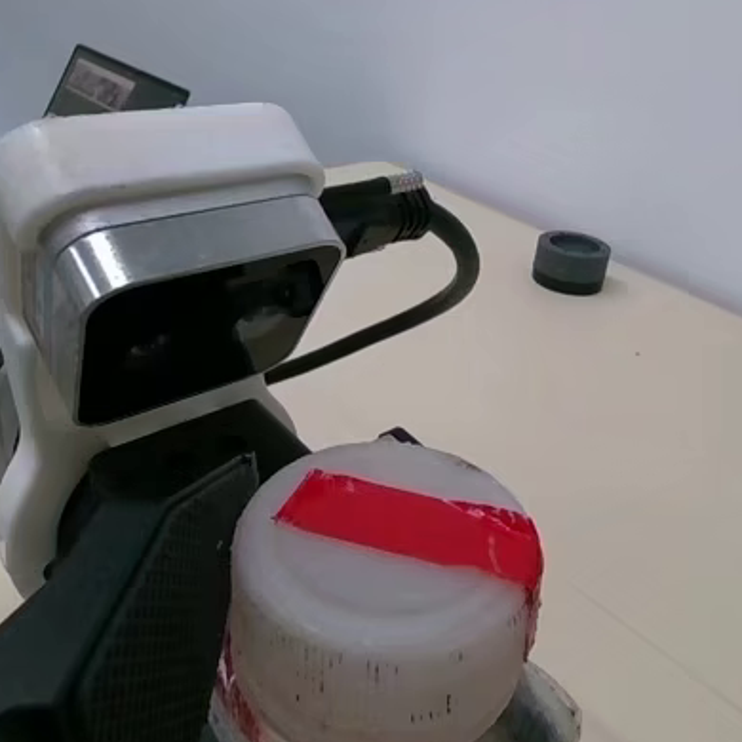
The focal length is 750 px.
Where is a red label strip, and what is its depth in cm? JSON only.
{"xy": [448, 533], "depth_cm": 9.3}
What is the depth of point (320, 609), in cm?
8.5
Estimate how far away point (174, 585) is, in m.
0.074
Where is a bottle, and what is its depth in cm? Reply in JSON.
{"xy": [389, 720], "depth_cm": 8.5}
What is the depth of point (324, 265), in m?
0.121
